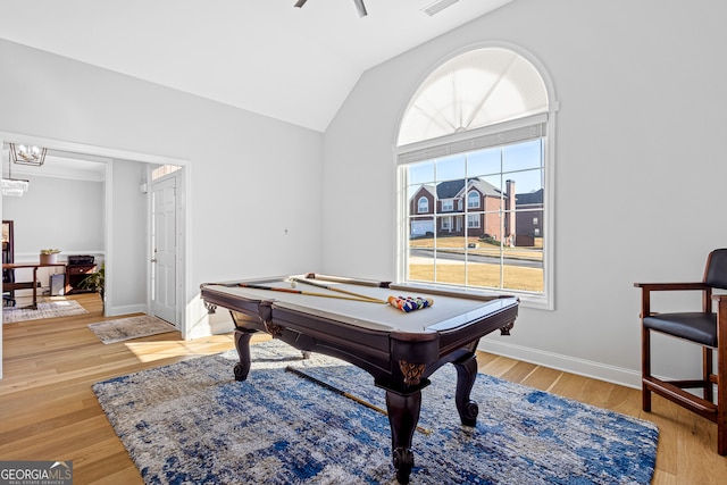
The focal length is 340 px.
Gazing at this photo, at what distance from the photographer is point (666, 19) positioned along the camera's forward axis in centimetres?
253

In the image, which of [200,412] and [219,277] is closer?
[200,412]

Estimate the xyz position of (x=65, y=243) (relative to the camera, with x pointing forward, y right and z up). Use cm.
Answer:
(771, -680, -3)

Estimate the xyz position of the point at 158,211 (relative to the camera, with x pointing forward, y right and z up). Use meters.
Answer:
(5.06, -3.07, 0.46)

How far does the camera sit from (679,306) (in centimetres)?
255

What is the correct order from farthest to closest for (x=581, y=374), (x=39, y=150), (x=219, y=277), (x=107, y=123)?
(x=39, y=150)
(x=219, y=277)
(x=107, y=123)
(x=581, y=374)

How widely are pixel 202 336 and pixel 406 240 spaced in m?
2.80

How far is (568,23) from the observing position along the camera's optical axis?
9.74ft

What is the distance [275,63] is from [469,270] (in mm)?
3466

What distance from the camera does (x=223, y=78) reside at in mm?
4062

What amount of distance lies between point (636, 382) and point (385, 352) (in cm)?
248

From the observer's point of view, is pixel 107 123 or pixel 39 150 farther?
pixel 39 150

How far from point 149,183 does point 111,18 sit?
2702 mm

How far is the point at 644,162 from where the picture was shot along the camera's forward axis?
263 centimetres

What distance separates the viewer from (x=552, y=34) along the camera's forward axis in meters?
3.06

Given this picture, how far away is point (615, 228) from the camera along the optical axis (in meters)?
2.78

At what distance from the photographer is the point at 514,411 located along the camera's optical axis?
7.53 feet

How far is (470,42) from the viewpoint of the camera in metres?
3.60

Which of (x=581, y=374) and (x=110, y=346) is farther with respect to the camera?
(x=110, y=346)

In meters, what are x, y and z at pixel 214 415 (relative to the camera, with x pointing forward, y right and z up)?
(2.26, -1.00, -1.15)

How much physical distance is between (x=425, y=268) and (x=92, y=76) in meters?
4.08

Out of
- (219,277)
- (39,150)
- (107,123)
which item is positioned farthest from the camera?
(39,150)

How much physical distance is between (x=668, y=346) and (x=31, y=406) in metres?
4.74
